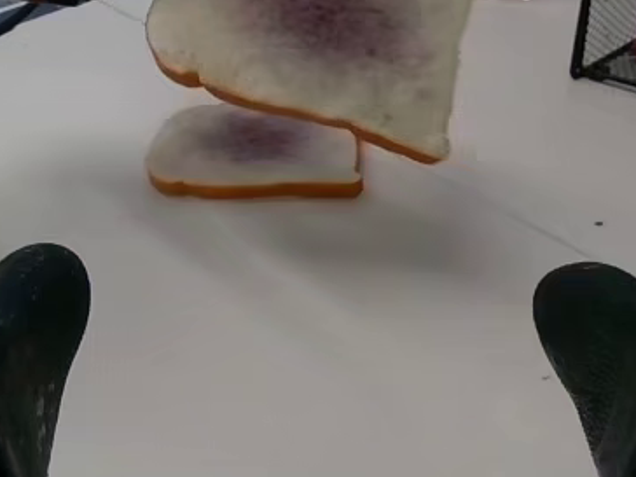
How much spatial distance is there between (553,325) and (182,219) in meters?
0.31

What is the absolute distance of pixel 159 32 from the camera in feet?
1.03

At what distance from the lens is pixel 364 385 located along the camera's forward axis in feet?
0.94

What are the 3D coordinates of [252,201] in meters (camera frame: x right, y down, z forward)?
(-0.039, -0.021, 0.400)

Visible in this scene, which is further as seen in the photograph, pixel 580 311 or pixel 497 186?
pixel 497 186

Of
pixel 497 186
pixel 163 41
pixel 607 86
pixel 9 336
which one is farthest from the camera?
pixel 607 86

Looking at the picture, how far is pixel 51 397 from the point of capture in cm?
8.5

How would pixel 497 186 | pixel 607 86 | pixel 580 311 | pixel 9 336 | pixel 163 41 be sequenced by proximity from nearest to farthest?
1. pixel 9 336
2. pixel 580 311
3. pixel 163 41
4. pixel 497 186
5. pixel 607 86

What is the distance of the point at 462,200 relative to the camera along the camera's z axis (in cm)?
38.6

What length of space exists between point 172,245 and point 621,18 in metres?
0.35

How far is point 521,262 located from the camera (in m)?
0.34

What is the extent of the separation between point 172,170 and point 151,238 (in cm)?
5.4

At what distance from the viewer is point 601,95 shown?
0.47m

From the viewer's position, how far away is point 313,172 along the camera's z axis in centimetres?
39.7

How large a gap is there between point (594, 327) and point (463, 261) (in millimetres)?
256

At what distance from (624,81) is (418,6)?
213mm

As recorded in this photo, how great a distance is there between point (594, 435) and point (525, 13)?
21.63 inches

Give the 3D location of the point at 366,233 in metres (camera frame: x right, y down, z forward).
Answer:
(0.024, -0.002, 0.368)

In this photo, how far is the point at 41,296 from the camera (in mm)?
84

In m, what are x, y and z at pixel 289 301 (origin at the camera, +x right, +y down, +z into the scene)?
(-0.014, 0.030, 0.330)

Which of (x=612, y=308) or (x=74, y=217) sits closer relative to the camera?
(x=612, y=308)

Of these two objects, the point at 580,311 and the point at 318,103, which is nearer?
the point at 580,311

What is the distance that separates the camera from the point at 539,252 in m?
0.35
